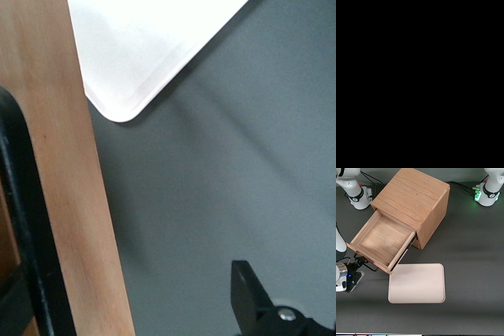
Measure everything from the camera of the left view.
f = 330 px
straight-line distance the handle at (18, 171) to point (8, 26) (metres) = 0.088
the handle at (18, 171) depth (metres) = 0.107
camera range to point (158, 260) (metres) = 0.415
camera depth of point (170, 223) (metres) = 0.395
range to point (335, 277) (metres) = 0.345
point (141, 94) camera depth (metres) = 0.363
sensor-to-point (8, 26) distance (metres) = 0.152
